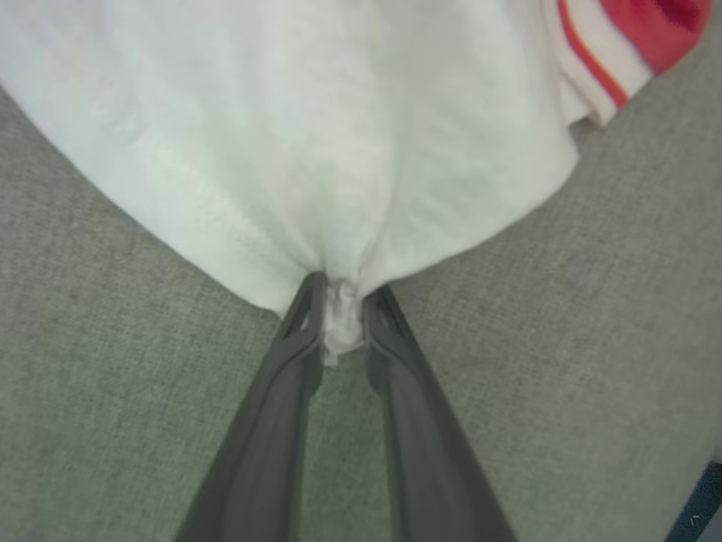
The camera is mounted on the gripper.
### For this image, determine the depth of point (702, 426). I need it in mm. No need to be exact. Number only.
125

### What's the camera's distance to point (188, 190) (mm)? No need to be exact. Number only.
83

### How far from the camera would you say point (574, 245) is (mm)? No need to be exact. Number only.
101

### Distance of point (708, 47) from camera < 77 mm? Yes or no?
No

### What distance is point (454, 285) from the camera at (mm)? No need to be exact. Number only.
97

